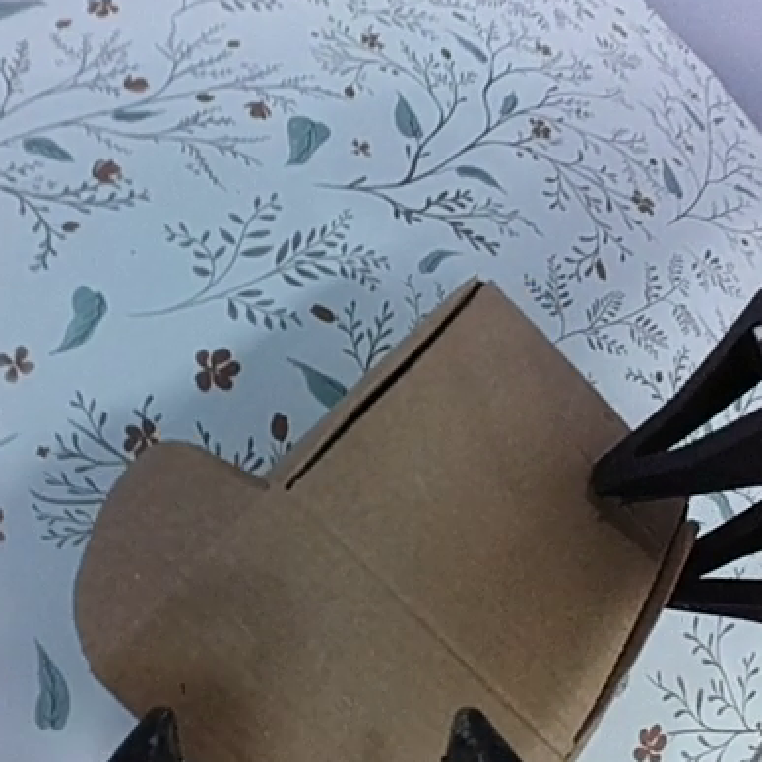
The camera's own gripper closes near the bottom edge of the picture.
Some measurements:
What's the approach-axis offset to the box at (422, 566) from the fingertips (centimetres)? Round it.

That'd be 6 cm.

how far to the flowered table cover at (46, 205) from the fingertips
Give it in centimetres. Round it.

The gap is 21 cm.

Determine if the box is positioned left of the end effector.

no

